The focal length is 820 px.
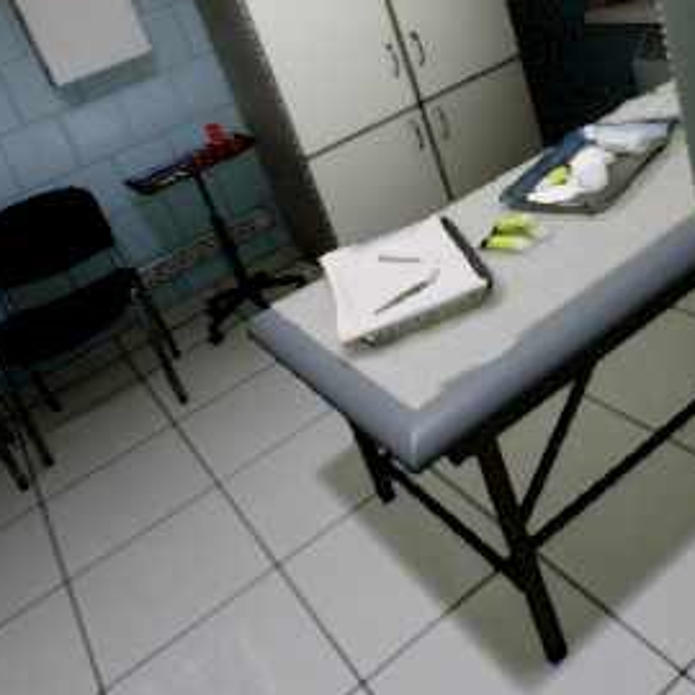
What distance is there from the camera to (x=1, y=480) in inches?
134

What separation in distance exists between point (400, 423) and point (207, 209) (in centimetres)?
259

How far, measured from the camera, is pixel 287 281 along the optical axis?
12.4 feet

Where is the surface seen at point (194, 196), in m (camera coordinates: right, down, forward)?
(-0.69, -0.72, 3.83)

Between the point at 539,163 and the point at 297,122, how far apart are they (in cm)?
141

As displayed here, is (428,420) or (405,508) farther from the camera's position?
(405,508)

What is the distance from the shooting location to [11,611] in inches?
107

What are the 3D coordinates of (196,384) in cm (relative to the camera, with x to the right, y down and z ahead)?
(-58, 12, 347)

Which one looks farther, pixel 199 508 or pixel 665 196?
pixel 199 508

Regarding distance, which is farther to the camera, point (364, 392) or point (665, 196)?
point (665, 196)

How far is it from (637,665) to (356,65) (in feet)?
8.08

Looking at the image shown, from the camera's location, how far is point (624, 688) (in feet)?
5.80

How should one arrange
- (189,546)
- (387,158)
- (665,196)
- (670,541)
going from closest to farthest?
(665,196)
(670,541)
(189,546)
(387,158)

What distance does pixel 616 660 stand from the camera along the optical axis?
71.8 inches

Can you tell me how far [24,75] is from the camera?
3.35 m

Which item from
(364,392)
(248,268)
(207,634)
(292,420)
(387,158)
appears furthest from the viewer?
(248,268)

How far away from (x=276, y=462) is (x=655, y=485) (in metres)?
1.23

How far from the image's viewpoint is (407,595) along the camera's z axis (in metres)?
2.18

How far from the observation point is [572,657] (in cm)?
187

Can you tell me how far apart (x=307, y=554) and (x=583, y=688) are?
2.88ft

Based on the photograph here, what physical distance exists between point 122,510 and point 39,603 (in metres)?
0.36

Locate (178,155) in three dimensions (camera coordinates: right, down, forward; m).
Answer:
(-0.75, -0.89, 3.74)

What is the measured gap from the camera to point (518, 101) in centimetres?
376
